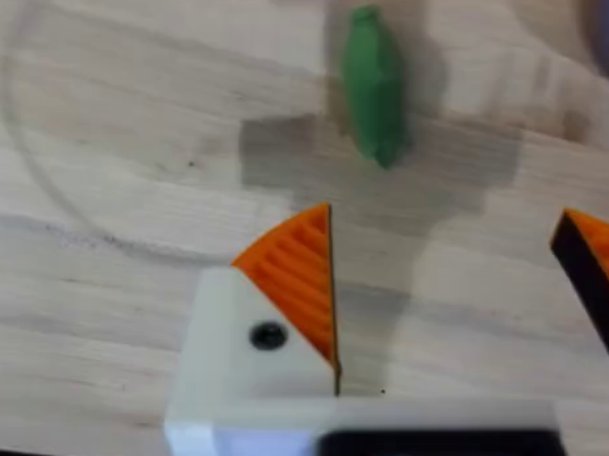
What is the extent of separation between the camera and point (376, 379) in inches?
14.55

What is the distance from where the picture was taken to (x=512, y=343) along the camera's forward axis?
0.36 meters

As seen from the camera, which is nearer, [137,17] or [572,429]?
[137,17]

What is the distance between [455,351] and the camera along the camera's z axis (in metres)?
0.36

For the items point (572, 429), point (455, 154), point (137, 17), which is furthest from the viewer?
point (572, 429)

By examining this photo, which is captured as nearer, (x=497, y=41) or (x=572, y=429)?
(x=497, y=41)

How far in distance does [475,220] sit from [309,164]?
123 mm

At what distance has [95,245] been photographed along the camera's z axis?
33.2 cm

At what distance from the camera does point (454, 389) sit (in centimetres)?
37.3

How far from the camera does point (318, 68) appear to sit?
30.2 cm

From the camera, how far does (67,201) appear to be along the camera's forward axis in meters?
0.32

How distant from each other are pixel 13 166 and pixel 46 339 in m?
0.12

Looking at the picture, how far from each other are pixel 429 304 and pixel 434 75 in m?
0.16

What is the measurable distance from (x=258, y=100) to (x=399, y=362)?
0.22m

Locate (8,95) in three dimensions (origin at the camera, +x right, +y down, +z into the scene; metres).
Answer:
(-0.181, -0.081, 0.304)

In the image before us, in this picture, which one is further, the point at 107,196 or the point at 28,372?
the point at 28,372

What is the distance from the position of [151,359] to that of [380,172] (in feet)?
0.71

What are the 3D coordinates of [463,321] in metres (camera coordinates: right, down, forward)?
(0.120, 0.070, 0.354)

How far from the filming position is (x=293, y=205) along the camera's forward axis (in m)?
0.33

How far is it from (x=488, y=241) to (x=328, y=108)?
147 mm

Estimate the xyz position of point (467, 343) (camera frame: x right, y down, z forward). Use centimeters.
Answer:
(12.5, 8.9, 36.0)

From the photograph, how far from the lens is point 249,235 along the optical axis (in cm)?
33.2

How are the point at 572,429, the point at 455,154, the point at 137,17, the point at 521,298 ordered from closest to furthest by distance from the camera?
the point at 137,17, the point at 455,154, the point at 521,298, the point at 572,429
